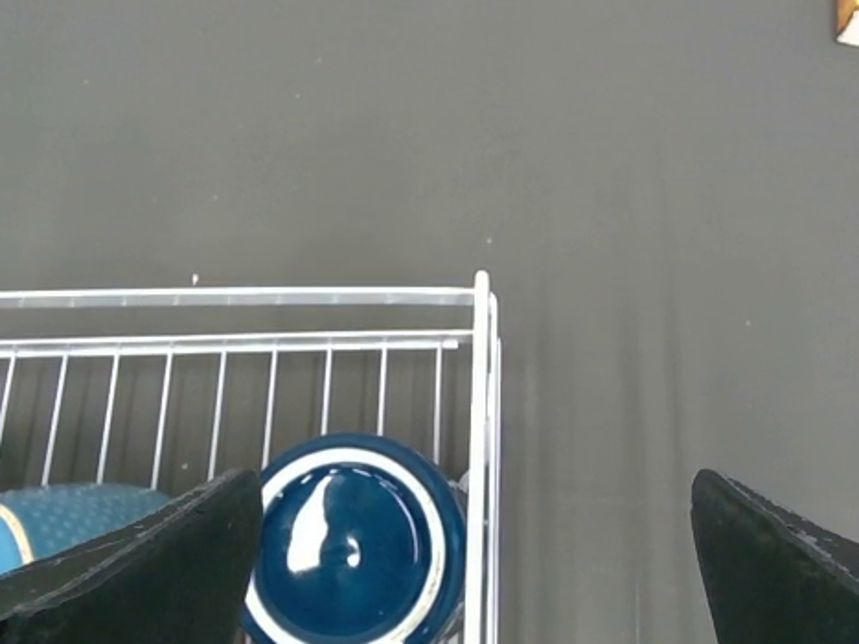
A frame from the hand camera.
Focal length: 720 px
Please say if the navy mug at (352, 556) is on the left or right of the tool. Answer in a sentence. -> The answer is left.
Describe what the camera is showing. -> A white wire rack holding a shiny dark blue round dish or cup and a textured blue item sits on a plain grey surface, with two dark gripper fingers in the foreground.
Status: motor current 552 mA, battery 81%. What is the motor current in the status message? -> The motor current is 552 mA.
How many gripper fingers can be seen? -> Two gripper fingers can be seen.
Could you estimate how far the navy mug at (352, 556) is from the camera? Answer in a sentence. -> It's about 24.1 centimeters away.
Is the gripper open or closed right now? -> The gripper is open.
